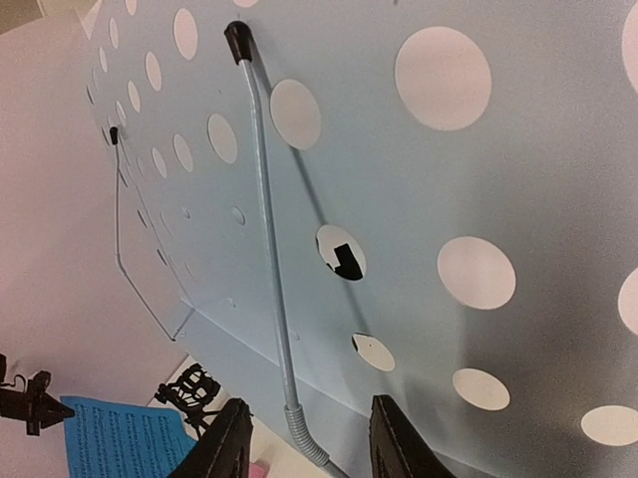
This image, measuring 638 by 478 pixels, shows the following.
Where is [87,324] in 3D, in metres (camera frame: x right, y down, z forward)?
(-0.525, 0.197, 0.668)

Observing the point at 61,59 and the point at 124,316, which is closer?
the point at 61,59

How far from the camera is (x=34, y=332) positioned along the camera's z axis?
0.56 metres

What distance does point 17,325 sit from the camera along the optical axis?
525mm

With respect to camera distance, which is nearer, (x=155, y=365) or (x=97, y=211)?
(x=97, y=211)

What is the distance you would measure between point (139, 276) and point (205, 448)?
2.723ft

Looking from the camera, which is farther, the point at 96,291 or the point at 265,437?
the point at 96,291

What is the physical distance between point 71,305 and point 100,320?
84mm

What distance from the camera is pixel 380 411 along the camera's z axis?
8.4 cm

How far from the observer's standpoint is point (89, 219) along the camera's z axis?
67.2 cm

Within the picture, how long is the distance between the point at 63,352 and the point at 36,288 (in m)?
0.16

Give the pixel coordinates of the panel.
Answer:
[469, 169]

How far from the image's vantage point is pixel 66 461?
1.883ft

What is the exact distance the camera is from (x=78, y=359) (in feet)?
2.10

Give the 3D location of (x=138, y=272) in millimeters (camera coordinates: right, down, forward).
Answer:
(-435, 82, 783)

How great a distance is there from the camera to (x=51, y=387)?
1.891 feet

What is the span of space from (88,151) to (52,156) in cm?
9.1

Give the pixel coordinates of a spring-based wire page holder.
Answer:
(267,220)

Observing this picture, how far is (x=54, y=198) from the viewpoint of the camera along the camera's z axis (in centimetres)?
59.8
